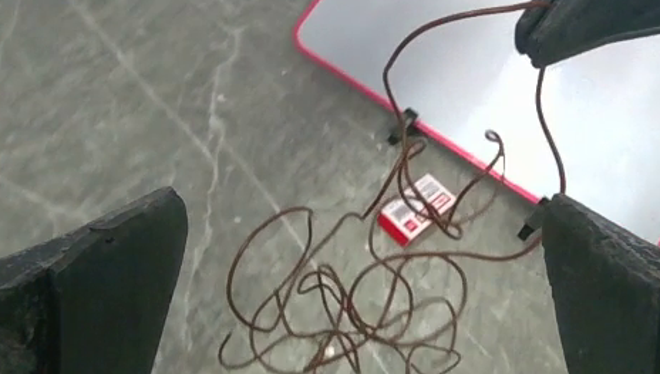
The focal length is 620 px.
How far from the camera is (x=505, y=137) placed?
556mm

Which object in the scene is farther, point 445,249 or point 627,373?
point 445,249

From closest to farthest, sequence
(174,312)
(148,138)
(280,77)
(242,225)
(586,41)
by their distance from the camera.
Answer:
1. (586,41)
2. (174,312)
3. (242,225)
4. (148,138)
5. (280,77)

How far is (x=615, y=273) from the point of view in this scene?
100 mm

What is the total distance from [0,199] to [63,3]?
247 mm

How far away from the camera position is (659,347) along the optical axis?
0.085 metres

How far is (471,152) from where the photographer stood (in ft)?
1.853

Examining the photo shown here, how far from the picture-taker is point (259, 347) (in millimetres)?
448

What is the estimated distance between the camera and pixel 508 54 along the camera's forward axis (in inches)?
22.41

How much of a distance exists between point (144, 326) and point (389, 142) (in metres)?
0.479

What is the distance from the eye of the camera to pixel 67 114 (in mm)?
545

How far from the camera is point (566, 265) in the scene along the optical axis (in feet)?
0.419

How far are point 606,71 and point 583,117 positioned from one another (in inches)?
1.91

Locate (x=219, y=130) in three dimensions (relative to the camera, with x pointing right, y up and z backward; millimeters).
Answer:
(-99, 53, -568)

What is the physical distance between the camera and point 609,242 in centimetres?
10.5

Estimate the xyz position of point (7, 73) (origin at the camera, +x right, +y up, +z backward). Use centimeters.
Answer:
(-28.4, 10.2, -56.1)

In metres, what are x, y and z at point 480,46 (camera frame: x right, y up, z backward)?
(0.147, 0.137, -0.580)

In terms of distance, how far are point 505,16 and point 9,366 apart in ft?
1.864

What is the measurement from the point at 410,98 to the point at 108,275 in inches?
19.86

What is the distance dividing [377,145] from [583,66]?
208 millimetres

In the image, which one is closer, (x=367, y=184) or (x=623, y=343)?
(x=623, y=343)

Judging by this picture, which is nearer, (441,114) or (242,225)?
(242,225)

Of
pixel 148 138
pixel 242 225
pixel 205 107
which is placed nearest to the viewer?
pixel 242 225
